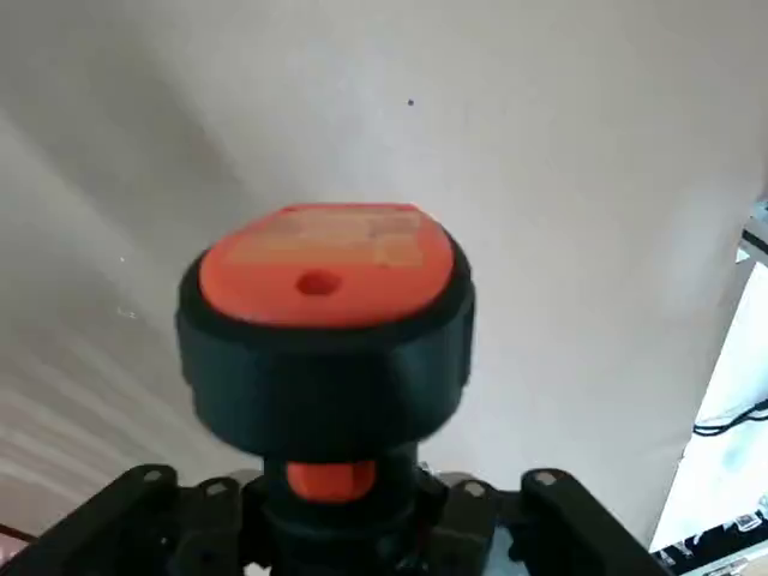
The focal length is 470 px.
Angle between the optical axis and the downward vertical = 43 deg
